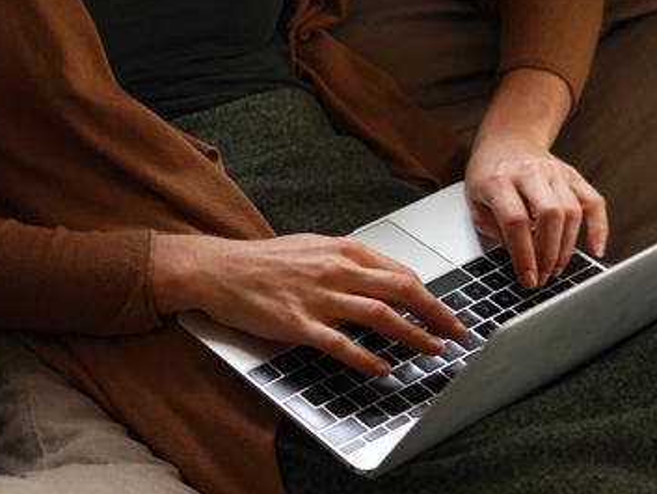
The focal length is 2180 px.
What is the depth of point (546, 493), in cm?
133.2
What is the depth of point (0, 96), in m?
1.489
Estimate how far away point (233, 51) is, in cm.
159.5
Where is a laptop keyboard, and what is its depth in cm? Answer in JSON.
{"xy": [414, 371], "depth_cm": 140.1}
